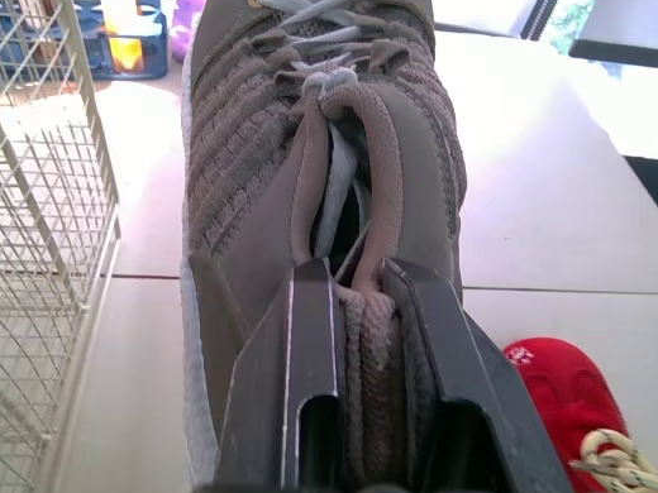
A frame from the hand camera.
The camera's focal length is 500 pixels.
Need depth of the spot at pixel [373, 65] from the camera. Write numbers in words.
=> Fourteen centimetres.
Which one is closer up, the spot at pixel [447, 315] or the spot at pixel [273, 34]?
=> The spot at pixel [447, 315].
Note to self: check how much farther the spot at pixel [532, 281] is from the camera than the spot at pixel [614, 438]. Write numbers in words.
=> Thirteen centimetres.
